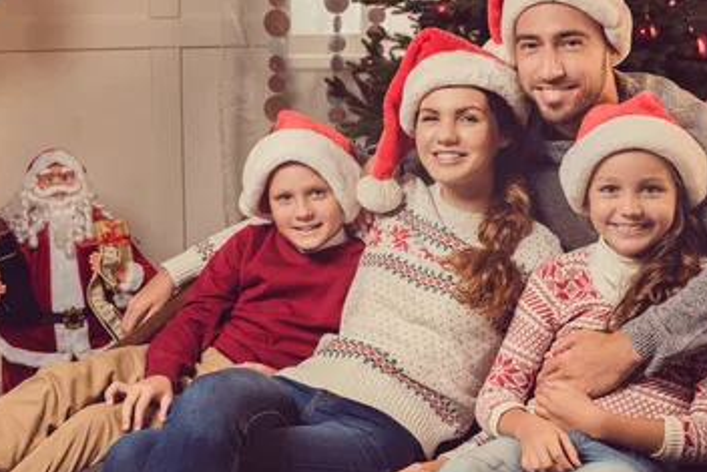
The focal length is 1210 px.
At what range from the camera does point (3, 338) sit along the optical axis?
324 cm

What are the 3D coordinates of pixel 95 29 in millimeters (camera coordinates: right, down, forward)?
(-797, -639, 3723)

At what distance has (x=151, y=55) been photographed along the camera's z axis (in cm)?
381

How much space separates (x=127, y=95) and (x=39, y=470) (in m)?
1.93

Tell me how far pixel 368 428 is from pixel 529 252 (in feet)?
1.40

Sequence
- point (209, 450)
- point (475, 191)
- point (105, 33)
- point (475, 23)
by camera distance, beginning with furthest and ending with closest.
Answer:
point (105, 33), point (475, 23), point (475, 191), point (209, 450)

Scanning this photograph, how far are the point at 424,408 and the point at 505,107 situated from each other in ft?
1.83

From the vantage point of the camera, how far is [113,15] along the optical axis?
375 cm

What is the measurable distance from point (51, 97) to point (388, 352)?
1.97 m

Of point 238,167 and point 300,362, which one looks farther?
point 238,167

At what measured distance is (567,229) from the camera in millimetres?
2257

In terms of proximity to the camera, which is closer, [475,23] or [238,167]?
[475,23]

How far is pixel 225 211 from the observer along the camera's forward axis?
3.82 meters

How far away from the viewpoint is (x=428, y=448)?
2122 mm

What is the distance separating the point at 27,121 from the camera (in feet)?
12.2

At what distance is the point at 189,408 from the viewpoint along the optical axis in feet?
6.27

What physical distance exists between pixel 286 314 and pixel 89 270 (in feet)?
3.66

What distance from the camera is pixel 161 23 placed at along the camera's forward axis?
3786 mm

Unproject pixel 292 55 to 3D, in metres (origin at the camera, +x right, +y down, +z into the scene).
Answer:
(-0.19, -0.56, 3.78)

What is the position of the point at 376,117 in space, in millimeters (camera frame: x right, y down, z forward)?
(60, -313, 3211)

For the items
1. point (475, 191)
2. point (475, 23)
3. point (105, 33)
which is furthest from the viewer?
point (105, 33)

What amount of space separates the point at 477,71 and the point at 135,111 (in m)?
1.91
